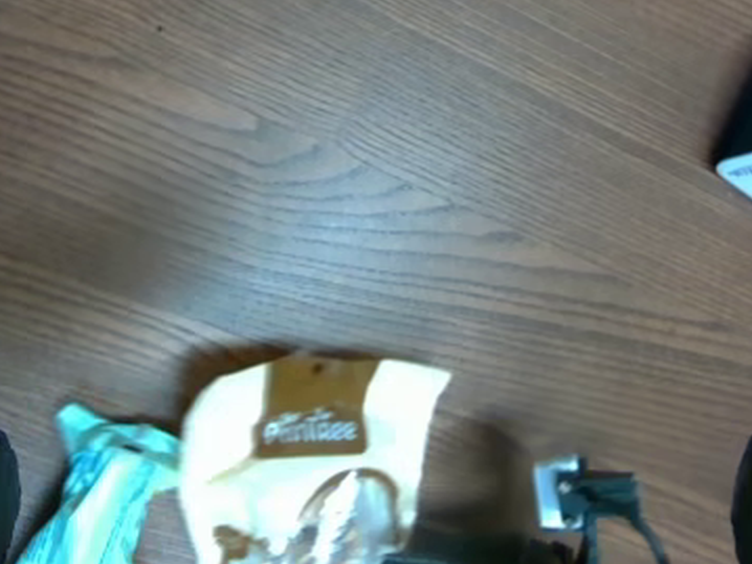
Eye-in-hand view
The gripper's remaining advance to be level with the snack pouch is two hundred twenty-seven millimetres.
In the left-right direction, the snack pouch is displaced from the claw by thirty-two millimetres to the left.
